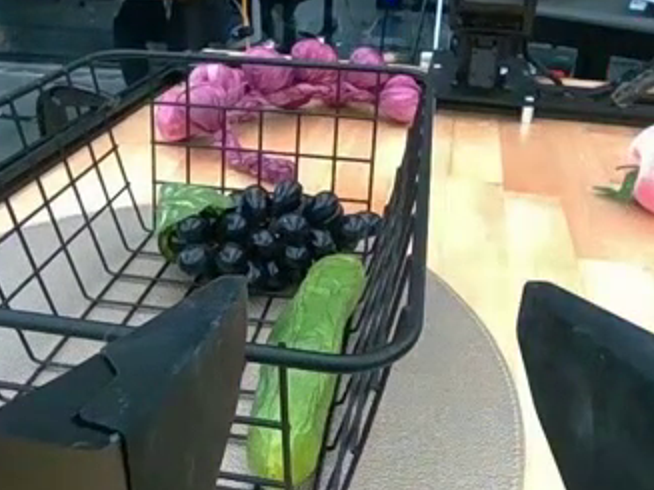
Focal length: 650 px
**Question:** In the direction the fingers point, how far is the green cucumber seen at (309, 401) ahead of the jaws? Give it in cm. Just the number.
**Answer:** 14.6

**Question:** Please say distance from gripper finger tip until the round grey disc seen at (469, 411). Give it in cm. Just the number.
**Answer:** 24.8

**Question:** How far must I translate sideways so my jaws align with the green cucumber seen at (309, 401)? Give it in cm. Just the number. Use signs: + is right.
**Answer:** -1.9

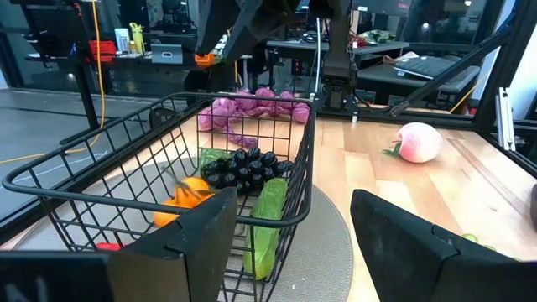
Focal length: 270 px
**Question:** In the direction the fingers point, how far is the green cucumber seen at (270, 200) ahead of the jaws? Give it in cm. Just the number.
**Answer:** 20.7

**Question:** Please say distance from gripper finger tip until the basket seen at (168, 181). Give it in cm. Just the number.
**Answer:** 38.6

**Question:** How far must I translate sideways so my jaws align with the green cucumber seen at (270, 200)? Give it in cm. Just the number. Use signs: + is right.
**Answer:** -1.1

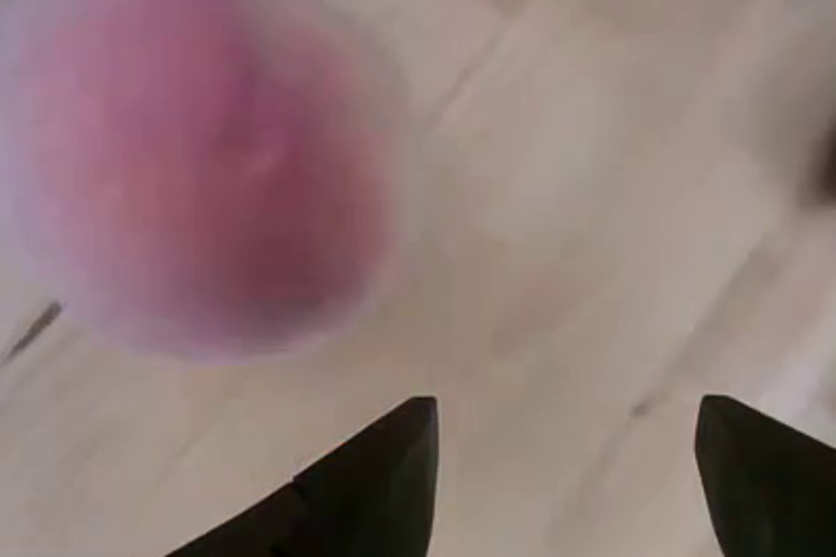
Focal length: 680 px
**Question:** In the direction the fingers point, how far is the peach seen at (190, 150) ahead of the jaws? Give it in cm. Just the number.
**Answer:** 6.4

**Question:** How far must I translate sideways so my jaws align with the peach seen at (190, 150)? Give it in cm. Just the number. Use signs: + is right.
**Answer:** -8.2

